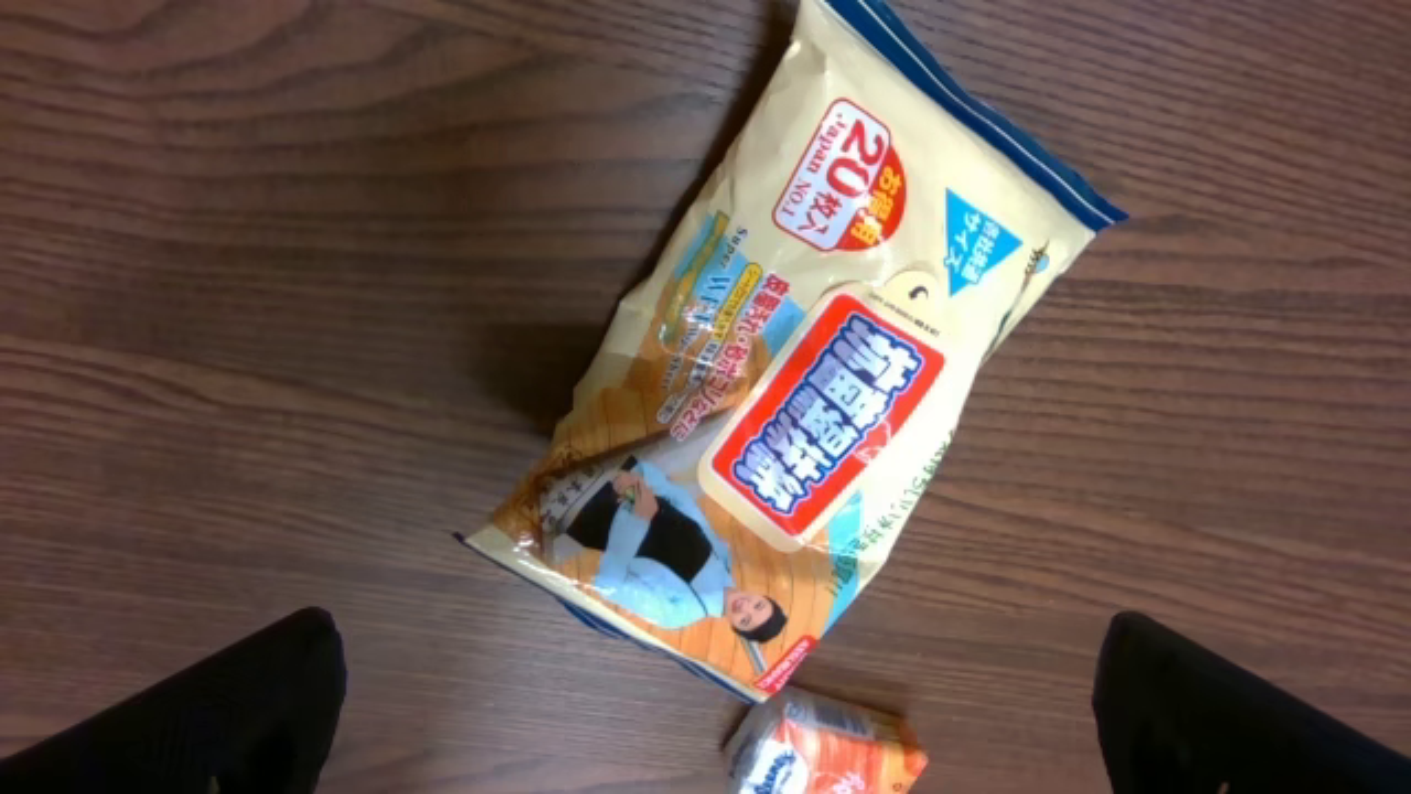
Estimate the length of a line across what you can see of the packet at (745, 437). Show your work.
Real span ~ 19.9 cm
Endpoints: (616, 634), (970, 97)
Span in pixels = sqrt((970 - 616)**2 + (634 - 97)**2) = 643 px
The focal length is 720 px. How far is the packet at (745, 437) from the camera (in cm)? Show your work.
Distance from the camera = focal length * real span / span in pixels = 720 * 19.9 / 643 = 22.3 cm
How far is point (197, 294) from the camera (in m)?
0.233
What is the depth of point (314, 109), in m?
0.218
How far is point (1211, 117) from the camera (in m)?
0.245
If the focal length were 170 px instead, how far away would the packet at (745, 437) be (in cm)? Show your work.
Distance from the camera = focal length * real span / span in pixels = 170 * 19.9 / 643 = 5.3 cm
